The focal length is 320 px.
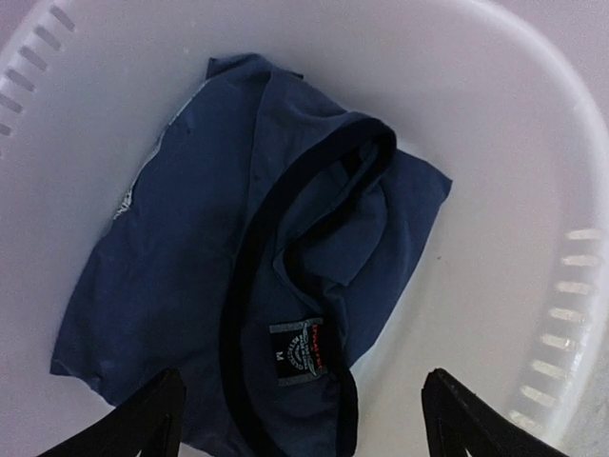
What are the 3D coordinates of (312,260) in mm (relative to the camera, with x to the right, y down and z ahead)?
(6, 22, 197)

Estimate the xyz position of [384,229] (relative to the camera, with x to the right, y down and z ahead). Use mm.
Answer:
(54, 4, 207)

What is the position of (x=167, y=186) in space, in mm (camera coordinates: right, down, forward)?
(-92, -26, 209)

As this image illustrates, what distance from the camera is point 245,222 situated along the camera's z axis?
210 millimetres

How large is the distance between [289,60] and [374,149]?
79mm

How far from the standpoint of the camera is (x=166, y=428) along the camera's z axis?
0.079 m

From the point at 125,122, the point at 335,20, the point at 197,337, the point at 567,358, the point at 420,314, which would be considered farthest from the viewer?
the point at 420,314

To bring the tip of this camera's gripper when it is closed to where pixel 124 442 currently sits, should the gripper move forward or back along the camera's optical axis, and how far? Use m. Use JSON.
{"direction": "back", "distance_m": 0.037}

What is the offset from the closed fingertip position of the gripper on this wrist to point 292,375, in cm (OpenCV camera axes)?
(-0.6, 4.3, 9.6)

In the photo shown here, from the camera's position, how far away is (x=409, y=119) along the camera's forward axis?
0.190m

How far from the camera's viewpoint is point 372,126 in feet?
0.619

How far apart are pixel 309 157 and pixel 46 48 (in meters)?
0.160

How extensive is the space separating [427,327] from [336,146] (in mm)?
155

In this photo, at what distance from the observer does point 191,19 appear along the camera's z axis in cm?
15.2

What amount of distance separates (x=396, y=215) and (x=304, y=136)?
0.079 metres

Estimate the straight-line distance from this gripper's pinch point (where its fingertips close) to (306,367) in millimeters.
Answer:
105

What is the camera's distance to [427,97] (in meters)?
0.166

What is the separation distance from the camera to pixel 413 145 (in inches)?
8.25

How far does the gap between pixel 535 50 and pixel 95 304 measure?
29.6cm

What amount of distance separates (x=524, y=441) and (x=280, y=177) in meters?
0.181

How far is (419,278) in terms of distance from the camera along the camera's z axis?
0.235m

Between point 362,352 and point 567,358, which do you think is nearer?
point 567,358

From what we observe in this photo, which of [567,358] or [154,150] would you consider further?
[154,150]

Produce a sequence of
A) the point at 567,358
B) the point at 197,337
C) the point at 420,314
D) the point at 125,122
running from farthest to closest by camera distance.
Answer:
the point at 420,314 → the point at 197,337 → the point at 125,122 → the point at 567,358

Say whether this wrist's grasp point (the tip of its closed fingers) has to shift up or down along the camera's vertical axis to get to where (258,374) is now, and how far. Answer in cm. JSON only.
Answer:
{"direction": "down", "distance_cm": 4.4}

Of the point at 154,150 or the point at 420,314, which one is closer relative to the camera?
the point at 154,150

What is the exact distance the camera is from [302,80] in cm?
18.6
